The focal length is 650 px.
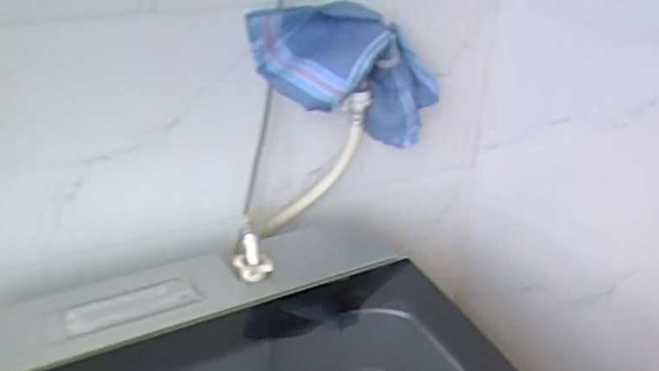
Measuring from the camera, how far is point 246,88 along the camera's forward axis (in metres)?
0.822

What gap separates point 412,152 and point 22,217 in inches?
21.39

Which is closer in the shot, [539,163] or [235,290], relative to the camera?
[235,290]

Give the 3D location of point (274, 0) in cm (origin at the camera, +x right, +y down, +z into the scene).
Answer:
(-7.8, -26.5, 92.6)

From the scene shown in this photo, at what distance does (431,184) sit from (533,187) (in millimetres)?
167

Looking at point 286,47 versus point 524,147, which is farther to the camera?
point 524,147

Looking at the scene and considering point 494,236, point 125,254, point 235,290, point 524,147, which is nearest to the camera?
point 235,290

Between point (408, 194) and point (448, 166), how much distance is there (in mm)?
81

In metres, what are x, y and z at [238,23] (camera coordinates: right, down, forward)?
(-0.105, -0.188, 0.751)

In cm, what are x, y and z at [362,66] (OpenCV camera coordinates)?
(3.7, -13.7, 73.9)

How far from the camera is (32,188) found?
0.795 meters

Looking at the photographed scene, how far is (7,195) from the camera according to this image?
784 mm

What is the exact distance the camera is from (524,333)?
1.150 meters

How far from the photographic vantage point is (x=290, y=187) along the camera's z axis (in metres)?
0.989

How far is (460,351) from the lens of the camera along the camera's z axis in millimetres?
685

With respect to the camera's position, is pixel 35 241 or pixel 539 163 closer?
pixel 35 241

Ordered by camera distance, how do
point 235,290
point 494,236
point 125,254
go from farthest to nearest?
1. point 494,236
2. point 125,254
3. point 235,290

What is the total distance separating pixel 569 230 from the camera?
1078 millimetres

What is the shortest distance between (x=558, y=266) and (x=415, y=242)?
247 millimetres

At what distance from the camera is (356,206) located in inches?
41.87

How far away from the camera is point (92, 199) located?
0.861 metres

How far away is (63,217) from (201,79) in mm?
249

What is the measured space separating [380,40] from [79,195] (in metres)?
0.431
